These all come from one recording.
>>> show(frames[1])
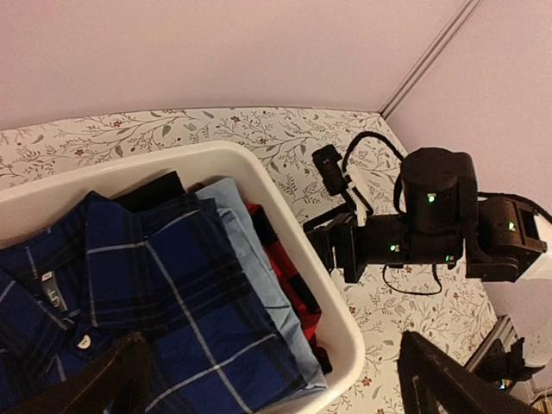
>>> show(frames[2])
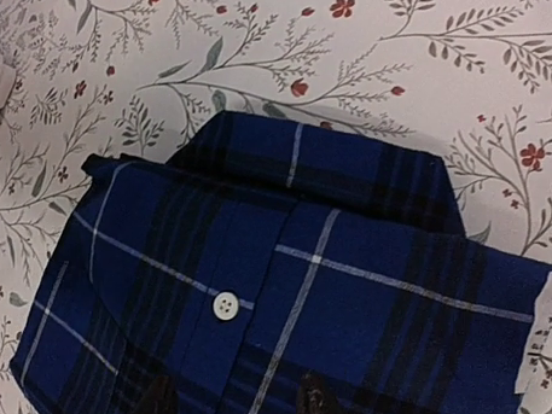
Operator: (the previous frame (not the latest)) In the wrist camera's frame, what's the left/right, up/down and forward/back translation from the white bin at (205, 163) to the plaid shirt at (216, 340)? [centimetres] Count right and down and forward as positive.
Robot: 2.8, 15.5, -10.0
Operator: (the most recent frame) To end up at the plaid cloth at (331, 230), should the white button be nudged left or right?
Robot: right
